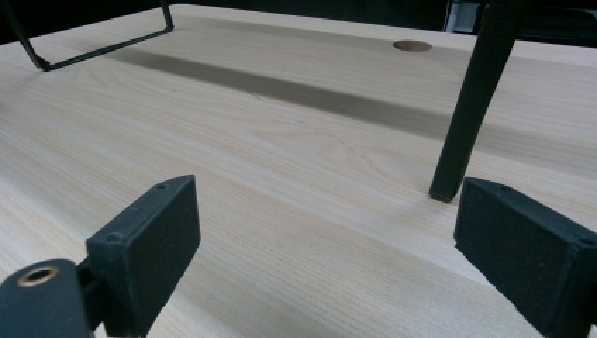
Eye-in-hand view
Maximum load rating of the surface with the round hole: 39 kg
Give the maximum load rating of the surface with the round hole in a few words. 39 kg
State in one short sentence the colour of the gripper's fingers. The gripper's fingers are black.
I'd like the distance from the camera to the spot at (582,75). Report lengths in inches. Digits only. 8.2
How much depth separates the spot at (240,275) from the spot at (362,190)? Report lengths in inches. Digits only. 1.1
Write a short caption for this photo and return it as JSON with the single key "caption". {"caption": "A wrist-camera view of two gripper fingers above a pale wood-grain surface with dark legs standing on it"}
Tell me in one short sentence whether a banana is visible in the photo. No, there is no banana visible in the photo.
